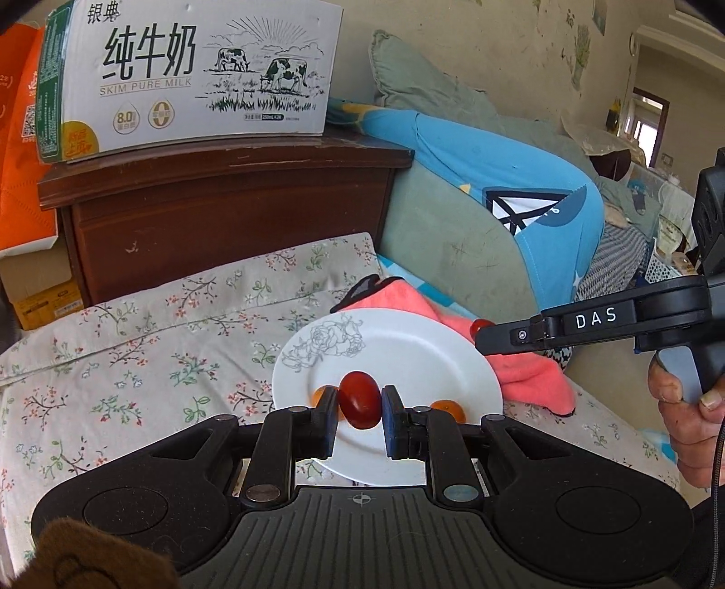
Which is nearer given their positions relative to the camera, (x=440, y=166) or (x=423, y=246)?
(x=440, y=166)

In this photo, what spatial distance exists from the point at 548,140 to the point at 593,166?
61.3 cm

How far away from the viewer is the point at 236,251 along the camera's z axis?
15.13 inches

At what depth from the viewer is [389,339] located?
13.68 inches

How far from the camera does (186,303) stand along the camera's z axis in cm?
32.7

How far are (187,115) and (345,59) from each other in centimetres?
56.3

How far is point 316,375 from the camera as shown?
297mm

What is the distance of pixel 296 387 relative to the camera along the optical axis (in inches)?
10.82

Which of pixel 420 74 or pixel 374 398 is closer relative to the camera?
pixel 374 398

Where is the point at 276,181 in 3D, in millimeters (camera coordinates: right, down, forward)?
(-102, -155, 367)

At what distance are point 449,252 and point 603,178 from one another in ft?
5.340

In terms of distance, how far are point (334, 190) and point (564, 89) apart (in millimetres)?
1761

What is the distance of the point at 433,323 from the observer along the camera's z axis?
358 millimetres

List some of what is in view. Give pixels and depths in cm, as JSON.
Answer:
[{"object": "floral cloth", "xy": [136, 354], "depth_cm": 28.0}, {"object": "red cherry tomato", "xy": [360, 400], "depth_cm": 13.8}, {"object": "white plate", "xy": [408, 354], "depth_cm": 33.5}, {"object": "dark wooden cabinet", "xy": [227, 204], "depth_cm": 34.3}, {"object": "milk carton box", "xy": [190, 77], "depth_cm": 26.8}]

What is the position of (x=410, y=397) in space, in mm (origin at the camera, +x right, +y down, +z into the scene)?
(41, 74, 289)

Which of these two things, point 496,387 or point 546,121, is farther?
point 546,121

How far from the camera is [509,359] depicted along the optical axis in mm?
333

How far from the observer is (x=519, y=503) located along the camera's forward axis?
0.054m
